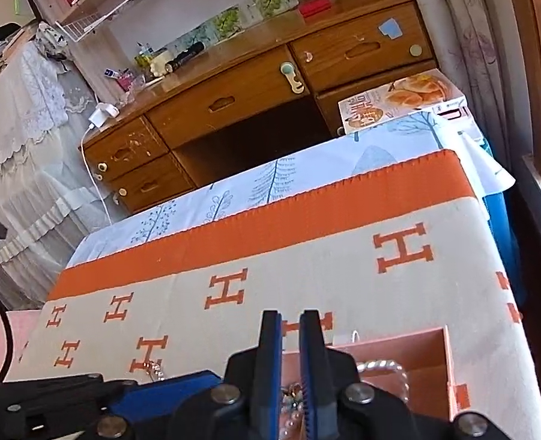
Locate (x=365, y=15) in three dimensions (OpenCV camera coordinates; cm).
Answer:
(21.9, -48.7, 75.4)

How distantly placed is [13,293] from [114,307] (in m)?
2.034

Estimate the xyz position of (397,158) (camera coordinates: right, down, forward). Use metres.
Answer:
(0.138, -0.068, 0.381)

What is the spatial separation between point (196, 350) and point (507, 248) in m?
0.677

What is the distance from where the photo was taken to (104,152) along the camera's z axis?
1.176m

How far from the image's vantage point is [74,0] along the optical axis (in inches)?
43.21

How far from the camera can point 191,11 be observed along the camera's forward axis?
1.304 m

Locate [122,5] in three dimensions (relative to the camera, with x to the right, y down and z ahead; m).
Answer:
(-0.522, -0.745, 1.047)

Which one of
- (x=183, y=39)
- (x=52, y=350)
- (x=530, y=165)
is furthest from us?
(x=183, y=39)

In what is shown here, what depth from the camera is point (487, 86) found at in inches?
30.21

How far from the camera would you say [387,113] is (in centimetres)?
65.3

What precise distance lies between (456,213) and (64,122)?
4.662ft

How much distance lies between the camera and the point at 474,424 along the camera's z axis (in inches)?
2.34

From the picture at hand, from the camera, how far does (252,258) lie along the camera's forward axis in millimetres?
374

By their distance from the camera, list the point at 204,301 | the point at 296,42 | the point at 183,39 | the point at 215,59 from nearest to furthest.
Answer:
the point at 204,301 < the point at 296,42 < the point at 215,59 < the point at 183,39

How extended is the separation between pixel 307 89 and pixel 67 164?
95.2cm

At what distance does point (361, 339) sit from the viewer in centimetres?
24.8

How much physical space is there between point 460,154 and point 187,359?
1.141 feet

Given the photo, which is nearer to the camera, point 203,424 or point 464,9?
point 203,424

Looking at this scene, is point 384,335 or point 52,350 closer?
point 384,335

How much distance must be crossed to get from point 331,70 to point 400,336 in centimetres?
82.1

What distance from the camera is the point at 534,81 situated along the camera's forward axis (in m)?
0.545

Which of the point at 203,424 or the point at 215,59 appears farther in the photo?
the point at 215,59
